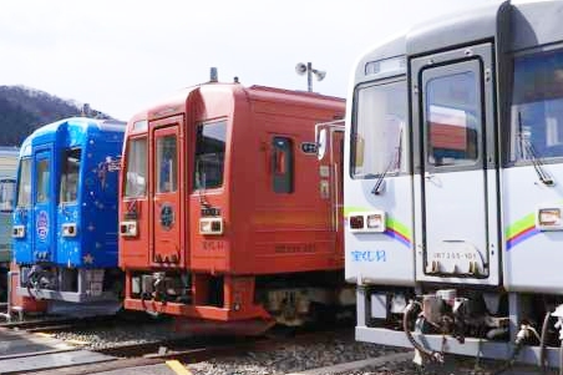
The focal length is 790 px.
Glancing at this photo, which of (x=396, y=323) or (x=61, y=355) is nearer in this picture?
(x=396, y=323)

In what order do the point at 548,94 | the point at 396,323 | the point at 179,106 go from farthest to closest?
the point at 179,106 > the point at 396,323 > the point at 548,94

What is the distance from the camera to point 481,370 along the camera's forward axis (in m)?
6.20

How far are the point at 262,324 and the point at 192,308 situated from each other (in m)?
0.96

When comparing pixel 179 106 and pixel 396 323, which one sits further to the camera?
pixel 179 106

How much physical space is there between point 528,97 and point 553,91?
0.20 m

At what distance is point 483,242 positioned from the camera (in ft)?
20.0

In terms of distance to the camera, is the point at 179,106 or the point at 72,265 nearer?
the point at 179,106

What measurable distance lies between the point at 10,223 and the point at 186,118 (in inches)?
338

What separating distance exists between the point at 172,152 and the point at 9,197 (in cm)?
666

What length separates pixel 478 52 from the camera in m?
6.17

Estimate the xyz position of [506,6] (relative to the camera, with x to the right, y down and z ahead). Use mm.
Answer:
(1756, -1411, 6123)

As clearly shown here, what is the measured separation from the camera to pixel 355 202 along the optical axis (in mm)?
7189

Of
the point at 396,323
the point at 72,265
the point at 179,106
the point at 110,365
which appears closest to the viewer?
the point at 396,323

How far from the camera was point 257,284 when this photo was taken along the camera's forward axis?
10031 millimetres

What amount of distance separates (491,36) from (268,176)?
4.10m

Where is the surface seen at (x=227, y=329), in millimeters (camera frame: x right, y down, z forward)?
(-705, 1848, 10274)

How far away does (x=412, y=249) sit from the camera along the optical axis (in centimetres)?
658

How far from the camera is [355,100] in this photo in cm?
734

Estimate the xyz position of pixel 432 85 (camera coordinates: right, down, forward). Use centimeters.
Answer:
(127, -85, 657)

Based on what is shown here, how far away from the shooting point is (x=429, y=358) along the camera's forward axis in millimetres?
6675

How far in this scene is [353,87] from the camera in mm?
7366

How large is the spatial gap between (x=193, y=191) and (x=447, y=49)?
4327mm
